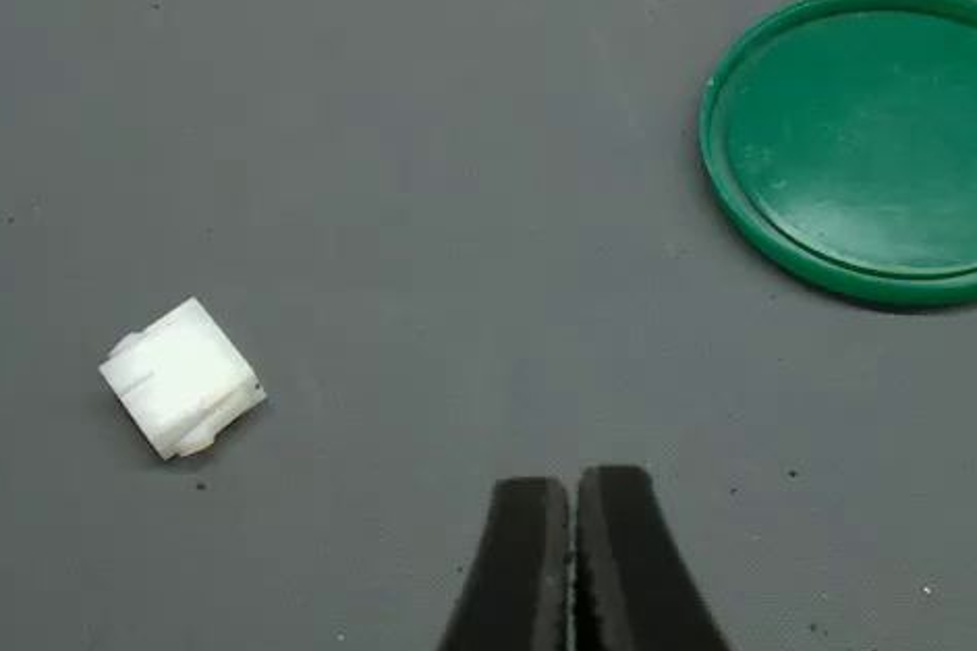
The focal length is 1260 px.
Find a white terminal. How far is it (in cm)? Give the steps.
Location: (183, 376)
Edge pixels: (146, 329), (219, 432)
Apparent span = sqrt((219 - 146)^2 + (432 - 329)^2) = 126 px
Real span: about 2.7 cm
Depth = focal length * real span / apparent span = 1260 * 2.7 / 126 = 27.0 cm
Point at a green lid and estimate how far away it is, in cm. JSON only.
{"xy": [907, 139], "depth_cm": 27.8}
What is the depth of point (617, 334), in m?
0.262
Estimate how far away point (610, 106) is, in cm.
29.8
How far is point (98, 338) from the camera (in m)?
0.277
